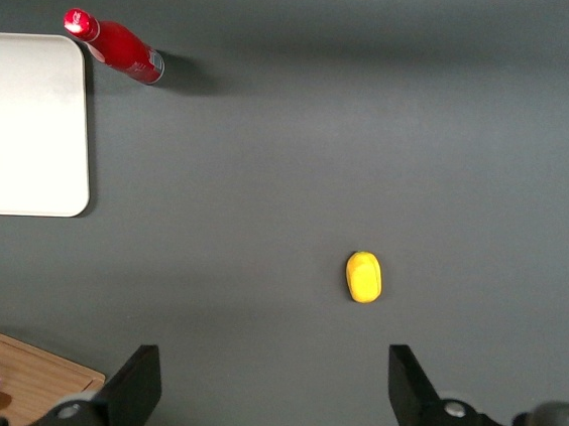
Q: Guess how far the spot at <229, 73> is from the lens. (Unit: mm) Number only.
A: 581
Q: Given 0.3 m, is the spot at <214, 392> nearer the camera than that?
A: nope
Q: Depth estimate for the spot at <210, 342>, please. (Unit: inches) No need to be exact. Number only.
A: 25
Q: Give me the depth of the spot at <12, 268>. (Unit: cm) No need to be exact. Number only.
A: 62
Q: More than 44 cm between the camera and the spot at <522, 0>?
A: yep
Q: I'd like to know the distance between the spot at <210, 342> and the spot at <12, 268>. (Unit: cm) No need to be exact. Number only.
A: 34
